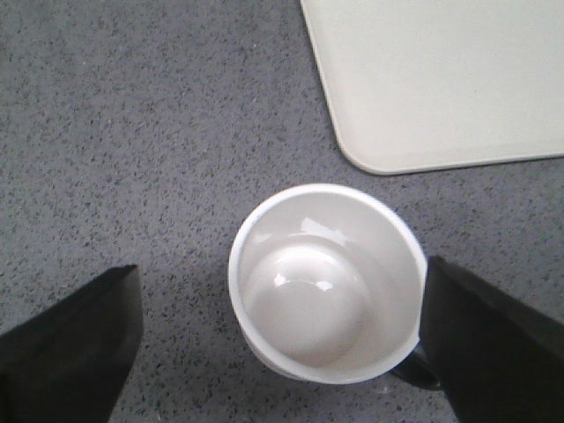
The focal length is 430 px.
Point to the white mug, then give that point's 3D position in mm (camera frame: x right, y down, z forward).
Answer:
(322, 286), at (26, 62, 282)

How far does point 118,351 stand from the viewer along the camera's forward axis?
0.09 m

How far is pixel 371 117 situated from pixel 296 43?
3.73 inches

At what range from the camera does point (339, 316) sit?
0.27m

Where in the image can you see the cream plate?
(440, 78)

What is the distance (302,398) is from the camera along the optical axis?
0.25 meters

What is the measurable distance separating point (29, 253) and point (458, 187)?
0.30 m

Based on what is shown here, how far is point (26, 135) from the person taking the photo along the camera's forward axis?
1.022 ft

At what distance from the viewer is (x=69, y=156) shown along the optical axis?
30.7cm

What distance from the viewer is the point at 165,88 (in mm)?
340

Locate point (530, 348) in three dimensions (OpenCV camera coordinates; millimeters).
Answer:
(41, 26, 73)

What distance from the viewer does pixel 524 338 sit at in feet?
0.24

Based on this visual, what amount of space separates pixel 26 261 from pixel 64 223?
31mm

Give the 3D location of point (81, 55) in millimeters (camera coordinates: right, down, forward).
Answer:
(-160, -108, 347)

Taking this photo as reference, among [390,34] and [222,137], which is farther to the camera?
[390,34]

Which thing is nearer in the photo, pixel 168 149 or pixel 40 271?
pixel 40 271

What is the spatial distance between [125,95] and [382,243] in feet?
0.74

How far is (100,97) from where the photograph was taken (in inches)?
13.03

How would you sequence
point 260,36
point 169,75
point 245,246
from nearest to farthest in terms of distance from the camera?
point 245,246
point 169,75
point 260,36
